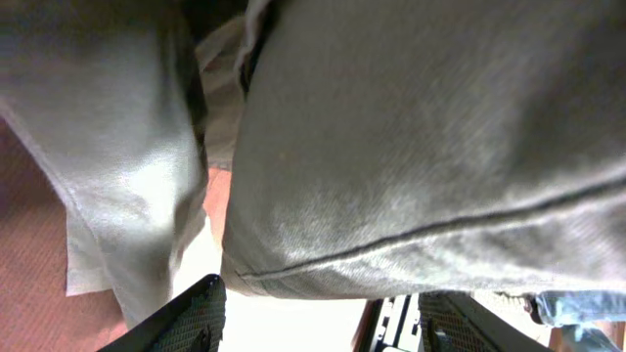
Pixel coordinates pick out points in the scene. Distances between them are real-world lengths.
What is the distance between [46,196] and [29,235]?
3.4 cm

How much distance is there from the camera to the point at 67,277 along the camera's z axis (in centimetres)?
26.8

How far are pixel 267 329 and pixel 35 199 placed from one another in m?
0.238

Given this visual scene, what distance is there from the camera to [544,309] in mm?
1036

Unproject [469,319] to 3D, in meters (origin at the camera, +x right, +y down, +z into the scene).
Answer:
(0.032, 0.029, 0.064)

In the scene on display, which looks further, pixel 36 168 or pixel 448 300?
pixel 36 168

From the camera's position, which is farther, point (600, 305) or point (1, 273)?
point (600, 305)

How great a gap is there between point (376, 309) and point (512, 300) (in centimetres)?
99.5

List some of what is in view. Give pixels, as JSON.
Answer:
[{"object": "khaki cloth", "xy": [411, 146]}]

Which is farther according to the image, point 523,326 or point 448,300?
point 523,326

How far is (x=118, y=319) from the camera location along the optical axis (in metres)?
0.276

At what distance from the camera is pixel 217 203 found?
0.319 meters

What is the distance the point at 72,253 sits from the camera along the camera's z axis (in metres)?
0.271

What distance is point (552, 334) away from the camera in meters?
1.152

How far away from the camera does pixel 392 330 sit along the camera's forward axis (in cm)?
34.5

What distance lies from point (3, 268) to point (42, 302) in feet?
0.132

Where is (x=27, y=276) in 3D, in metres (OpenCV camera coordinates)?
(-0.236, 0.082, 0.258)

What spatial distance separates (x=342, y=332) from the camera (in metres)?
0.346
